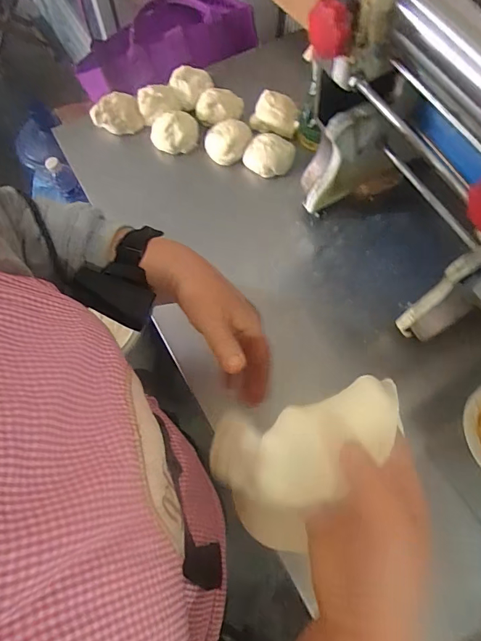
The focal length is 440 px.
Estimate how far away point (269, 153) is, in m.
0.665
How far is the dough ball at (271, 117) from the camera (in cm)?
70.2
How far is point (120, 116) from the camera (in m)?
0.680
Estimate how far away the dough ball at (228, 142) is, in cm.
70.1
